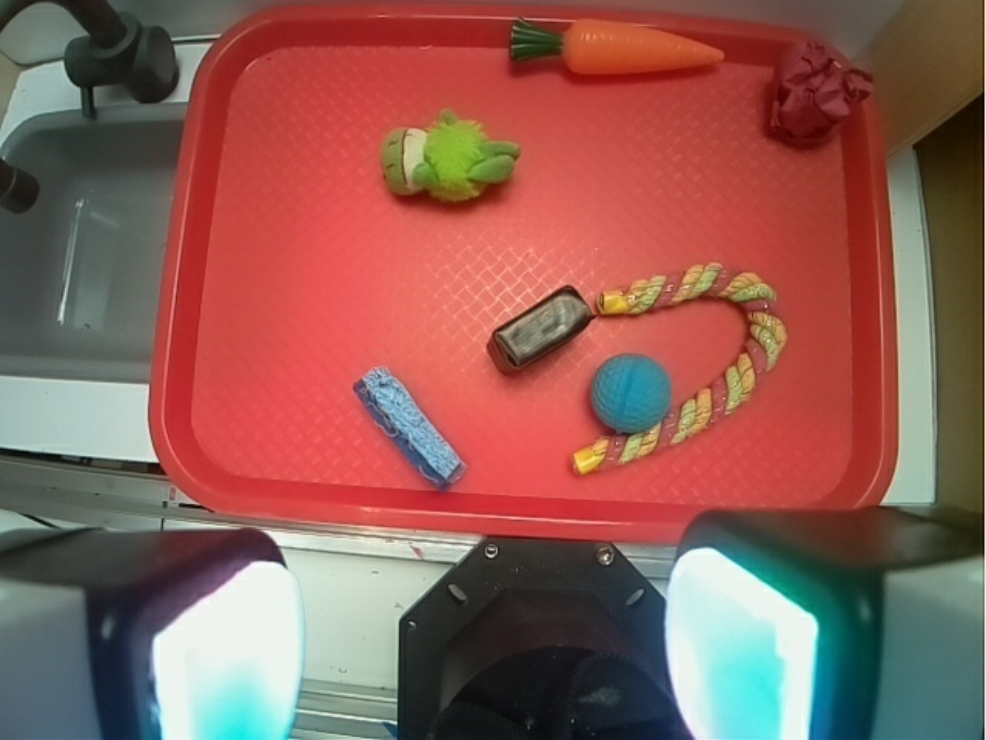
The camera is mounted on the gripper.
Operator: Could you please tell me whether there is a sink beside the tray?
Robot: Yes, there is a grey sink to the left of the tray.
Operator: How far should the jaws open to grab the blue rectangular sponge @ (410, 426)? I need it in cm. Number only.
Robot: 2.1
Operator: Give me the longest visible dimension of the blue rectangular sponge @ (410, 426). I need it in cm. Number only.
Robot: 7.1
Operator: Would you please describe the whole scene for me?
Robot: A red tray holds an orange toy carrot, a crumpled dark red item, a fuzzy green plush toy, a small dark block, a blue textured ball, a multicoloured twisted rope and a blue rectangular piece. A grey sink with a dark tap is on the left, and a wooden surface is on the right. Parts of a black gripper with brightly glowing areas are visible along the bottom.
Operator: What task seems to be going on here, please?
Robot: A gripper seems to be positioned to pick up or sort small objects on a tray.
Operator: How far is the orange toy carrot @ (633, 50) from me, looking through this camera? I need it in cm. Number only.
Robot: 28.1
